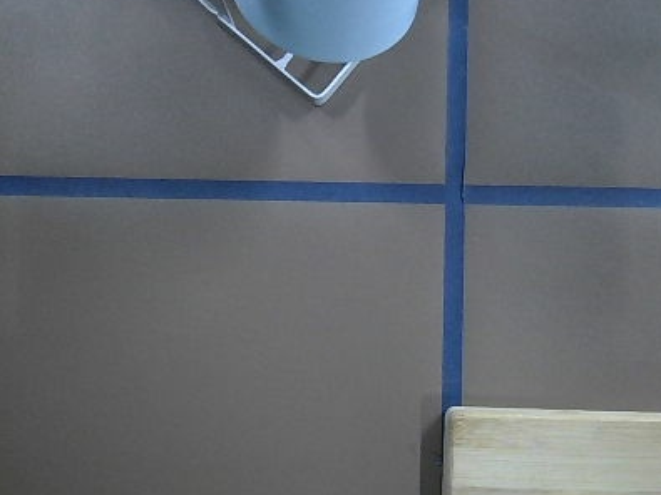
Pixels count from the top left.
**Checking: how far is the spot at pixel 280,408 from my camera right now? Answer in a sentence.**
The distance from the camera to the spot at pixel 280,408 is 383 millimetres.

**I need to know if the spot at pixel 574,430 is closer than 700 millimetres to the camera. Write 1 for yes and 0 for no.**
1

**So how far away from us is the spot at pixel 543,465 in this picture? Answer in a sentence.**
The estimated depth of the spot at pixel 543,465 from the camera is 367 millimetres.

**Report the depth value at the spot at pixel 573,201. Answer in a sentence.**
From the lens, the spot at pixel 573,201 is about 392 millimetres away.

